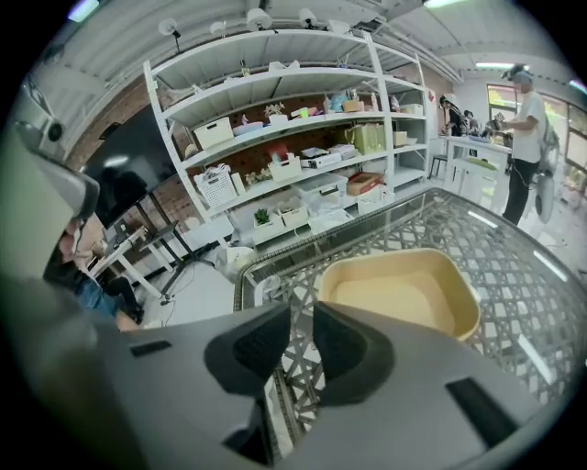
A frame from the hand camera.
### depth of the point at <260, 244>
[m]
1.46 m

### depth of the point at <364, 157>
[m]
1.19 m

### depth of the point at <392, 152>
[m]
1.24 m

